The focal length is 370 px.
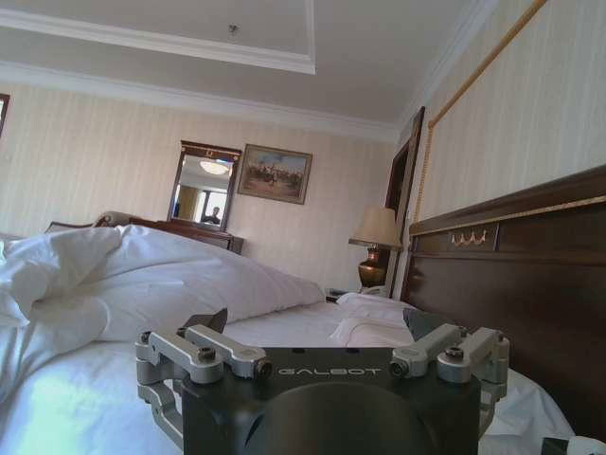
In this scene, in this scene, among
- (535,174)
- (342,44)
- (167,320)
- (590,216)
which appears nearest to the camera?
(590,216)

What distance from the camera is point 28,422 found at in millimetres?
642

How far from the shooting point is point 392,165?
413.6 centimetres

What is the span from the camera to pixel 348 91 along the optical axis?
3.597 meters

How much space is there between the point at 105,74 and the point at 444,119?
3866mm

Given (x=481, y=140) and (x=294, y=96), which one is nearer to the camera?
(x=481, y=140)

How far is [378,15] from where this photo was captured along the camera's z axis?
95.28 inches

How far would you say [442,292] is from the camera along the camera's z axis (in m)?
1.739

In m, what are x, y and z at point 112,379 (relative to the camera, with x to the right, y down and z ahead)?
(-0.363, 0.290, 0.713)

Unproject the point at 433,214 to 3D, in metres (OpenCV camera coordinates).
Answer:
(0.810, -0.093, 2.239)

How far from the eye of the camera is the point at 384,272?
2.989 m

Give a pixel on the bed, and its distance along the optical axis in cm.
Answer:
[86,399], 67.3 cm

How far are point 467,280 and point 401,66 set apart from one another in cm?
215.2

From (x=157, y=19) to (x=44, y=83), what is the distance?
91.70 inches

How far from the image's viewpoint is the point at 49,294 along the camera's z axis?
80.6 centimetres

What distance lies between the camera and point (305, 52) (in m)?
3.258

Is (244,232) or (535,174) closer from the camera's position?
(535,174)

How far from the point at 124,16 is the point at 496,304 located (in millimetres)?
3610
